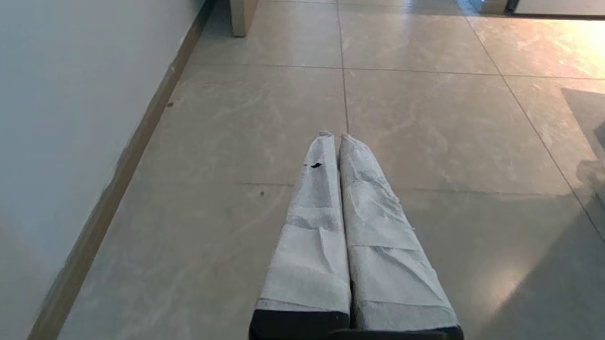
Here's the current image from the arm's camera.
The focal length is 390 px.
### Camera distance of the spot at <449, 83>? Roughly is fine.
1417mm

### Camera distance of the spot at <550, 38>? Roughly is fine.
1702mm

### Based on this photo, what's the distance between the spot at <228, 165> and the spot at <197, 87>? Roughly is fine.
416mm

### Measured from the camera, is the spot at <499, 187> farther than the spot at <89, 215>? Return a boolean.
true

